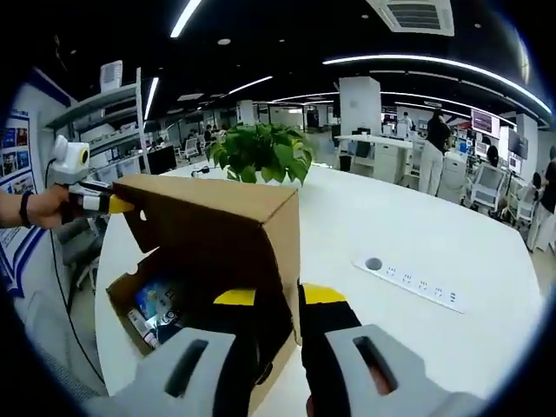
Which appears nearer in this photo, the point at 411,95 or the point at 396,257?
the point at 396,257

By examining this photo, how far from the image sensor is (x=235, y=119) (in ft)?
19.056

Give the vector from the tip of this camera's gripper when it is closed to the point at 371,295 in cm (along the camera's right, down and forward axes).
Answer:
(16.0, 11.2, 15.0)

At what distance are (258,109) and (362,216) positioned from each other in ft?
20.094

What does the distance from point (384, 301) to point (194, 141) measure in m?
5.698

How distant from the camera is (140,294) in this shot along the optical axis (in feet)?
0.787

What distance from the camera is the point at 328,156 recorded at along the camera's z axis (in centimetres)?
452.3

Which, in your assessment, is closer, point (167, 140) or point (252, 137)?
point (252, 137)

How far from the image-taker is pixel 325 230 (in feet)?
1.588

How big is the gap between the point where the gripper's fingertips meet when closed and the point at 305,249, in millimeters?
302

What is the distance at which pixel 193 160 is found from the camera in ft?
15.557

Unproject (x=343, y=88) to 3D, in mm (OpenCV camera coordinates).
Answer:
(1937, -3505, 4425)

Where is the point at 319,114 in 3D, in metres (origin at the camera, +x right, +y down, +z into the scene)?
(1.332, -3.001, 5.416)

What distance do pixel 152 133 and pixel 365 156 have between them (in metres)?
6.531

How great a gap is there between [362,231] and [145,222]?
1.670 feet

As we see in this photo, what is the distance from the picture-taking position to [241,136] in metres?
0.509

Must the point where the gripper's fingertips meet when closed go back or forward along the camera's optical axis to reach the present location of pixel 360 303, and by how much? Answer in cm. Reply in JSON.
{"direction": "forward", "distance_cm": 13.9}

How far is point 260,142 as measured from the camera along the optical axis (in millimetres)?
526

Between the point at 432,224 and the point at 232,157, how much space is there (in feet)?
2.264

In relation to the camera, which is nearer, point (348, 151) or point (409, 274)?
point (409, 274)

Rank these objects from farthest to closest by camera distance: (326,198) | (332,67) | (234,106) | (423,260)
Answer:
(234,106) > (332,67) > (326,198) > (423,260)

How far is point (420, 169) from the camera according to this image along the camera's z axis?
201.4 centimetres

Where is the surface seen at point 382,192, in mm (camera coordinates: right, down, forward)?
(438, -54, 684)

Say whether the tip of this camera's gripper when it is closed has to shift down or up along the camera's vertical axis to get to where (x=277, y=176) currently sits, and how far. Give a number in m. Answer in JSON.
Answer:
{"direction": "up", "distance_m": 0.146}

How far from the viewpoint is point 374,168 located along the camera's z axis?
270.2 centimetres

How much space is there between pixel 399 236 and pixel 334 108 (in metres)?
5.869

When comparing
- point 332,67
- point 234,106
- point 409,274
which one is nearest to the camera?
point 409,274
